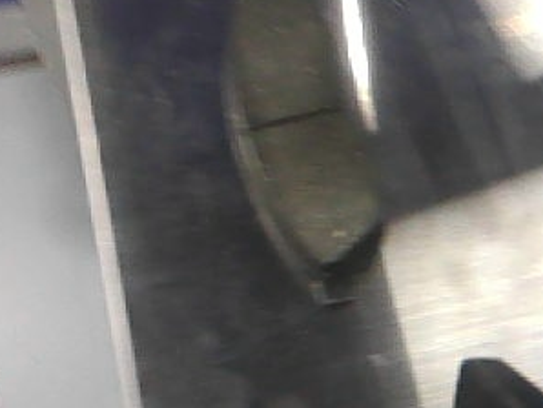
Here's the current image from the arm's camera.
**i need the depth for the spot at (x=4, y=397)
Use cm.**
96.7

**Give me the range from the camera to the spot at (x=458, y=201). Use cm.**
27.5

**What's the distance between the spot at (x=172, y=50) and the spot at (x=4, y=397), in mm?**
764

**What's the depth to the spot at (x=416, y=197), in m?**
0.275

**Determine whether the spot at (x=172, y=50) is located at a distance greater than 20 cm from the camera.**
Yes

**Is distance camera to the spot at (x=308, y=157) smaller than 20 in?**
Yes

